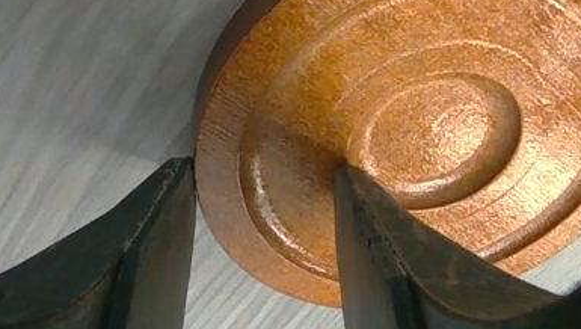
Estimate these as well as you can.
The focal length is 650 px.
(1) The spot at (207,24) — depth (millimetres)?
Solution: The distance between the lens and the spot at (207,24) is 131 mm.
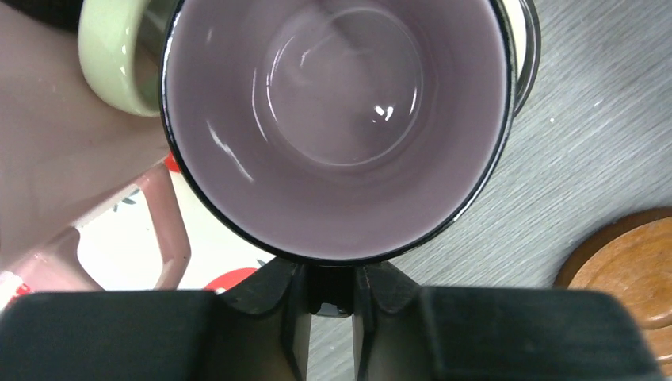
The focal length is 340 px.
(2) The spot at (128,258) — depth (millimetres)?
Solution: The distance between the lens and the spot at (128,258) is 206 mm.
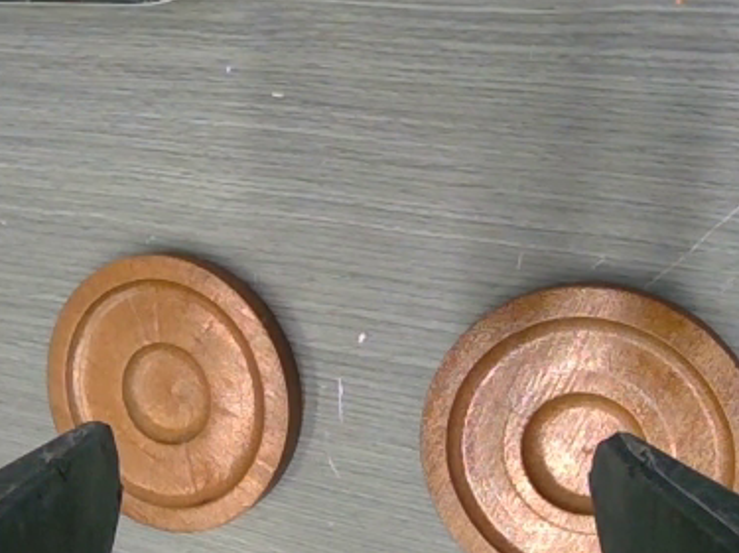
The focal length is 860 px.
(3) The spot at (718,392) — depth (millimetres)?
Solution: The distance between the lens and the spot at (718,392) is 252 mm.
